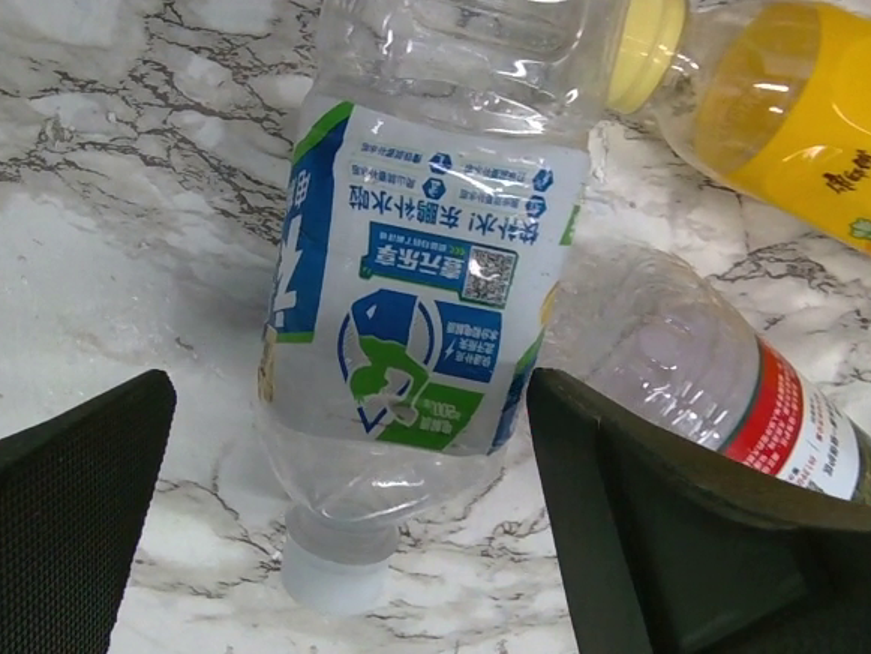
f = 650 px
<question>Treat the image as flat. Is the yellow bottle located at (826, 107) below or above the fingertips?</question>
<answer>above</answer>
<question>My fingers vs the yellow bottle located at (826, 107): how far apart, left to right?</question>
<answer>0.112 m right</answer>
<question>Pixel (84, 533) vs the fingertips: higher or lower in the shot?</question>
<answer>lower</answer>
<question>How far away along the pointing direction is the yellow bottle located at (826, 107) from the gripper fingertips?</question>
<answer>0.049 m</answer>
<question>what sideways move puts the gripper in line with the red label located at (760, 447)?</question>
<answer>0.099 m right</answer>
